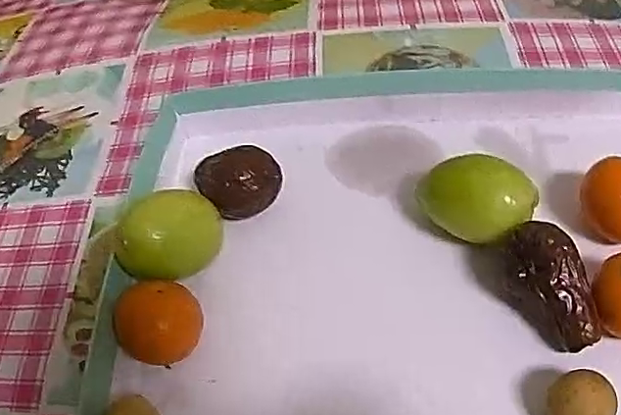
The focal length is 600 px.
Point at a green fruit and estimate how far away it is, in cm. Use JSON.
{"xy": [473, 196], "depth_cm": 24.6}
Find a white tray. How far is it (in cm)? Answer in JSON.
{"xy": [358, 382], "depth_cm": 23.4}
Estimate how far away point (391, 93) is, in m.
0.311
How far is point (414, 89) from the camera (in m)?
0.309
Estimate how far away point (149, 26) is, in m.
0.398
